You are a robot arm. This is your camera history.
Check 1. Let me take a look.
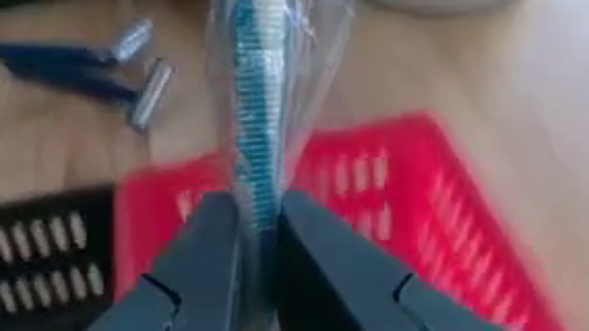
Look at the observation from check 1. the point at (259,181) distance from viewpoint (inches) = 3.8
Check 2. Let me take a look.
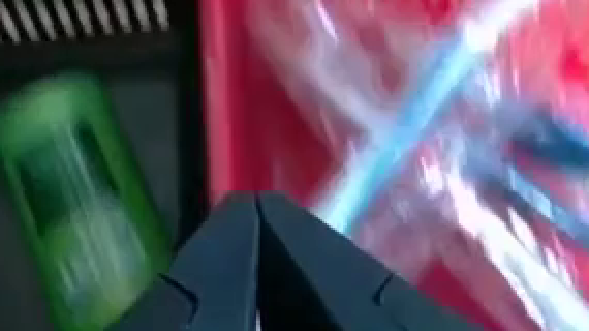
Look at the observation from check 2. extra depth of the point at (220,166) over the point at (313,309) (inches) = 3.4
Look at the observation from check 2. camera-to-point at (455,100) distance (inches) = 6.9
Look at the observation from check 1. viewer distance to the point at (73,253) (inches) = 9.5
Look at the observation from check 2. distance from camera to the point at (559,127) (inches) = 6.7
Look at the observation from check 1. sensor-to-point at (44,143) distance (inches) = 12.9
